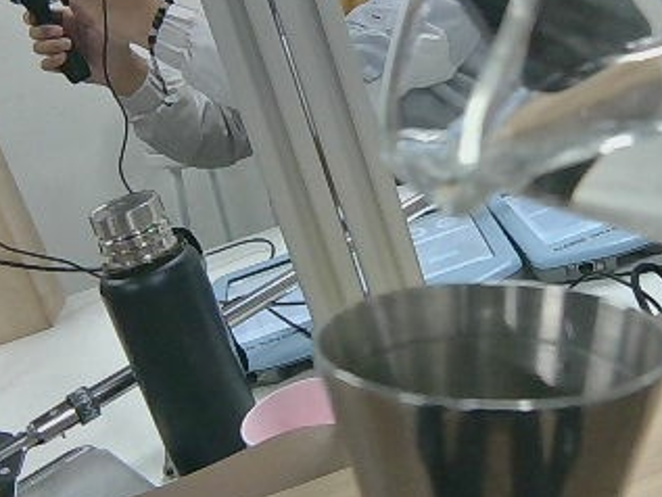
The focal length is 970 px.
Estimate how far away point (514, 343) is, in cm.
14.7
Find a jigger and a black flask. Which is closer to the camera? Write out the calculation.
Jigger: pixel (493, 404), depth ≈ 10.6 cm
Black flask: pixel (155, 287), depth ≈ 64.1 cm
Compare the depths: 10.6 < 64.1
Closer: jigger
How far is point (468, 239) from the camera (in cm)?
93.0
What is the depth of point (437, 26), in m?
0.257
